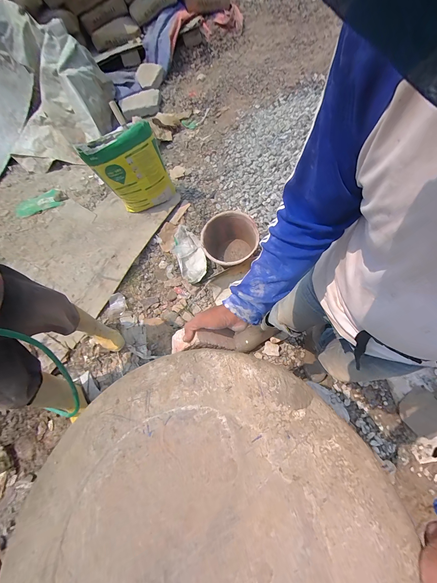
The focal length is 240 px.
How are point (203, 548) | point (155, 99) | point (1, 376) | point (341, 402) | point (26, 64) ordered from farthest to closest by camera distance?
point (155, 99), point (26, 64), point (341, 402), point (1, 376), point (203, 548)

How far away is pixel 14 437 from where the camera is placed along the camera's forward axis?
1.23 m

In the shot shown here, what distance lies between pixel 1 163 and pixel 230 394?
2097 mm

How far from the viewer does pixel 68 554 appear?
31.5 centimetres

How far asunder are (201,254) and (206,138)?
949 millimetres

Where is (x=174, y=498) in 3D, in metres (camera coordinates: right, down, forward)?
(-0.058, 0.271, 0.319)

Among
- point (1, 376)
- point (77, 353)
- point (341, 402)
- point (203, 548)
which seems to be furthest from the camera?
point (77, 353)

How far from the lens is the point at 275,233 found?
15.72 inches

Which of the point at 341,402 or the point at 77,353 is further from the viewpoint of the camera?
the point at 77,353

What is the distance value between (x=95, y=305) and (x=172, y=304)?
43.8cm

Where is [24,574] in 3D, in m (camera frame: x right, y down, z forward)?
(-0.253, 0.369, 0.318)

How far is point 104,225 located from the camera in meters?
1.50

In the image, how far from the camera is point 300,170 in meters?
0.32

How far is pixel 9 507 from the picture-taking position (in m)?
1.13

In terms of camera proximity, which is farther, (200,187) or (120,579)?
(200,187)

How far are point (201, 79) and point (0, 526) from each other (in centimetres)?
309.6

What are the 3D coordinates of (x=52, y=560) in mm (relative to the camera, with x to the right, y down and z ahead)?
(-216, 351, 318)

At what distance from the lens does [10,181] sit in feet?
5.19

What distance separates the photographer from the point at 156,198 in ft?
4.87

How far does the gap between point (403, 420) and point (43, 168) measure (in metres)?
2.44

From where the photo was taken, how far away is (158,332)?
135.6 centimetres

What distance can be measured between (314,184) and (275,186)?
128.8 centimetres

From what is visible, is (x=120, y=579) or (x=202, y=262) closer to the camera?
(x=120, y=579)
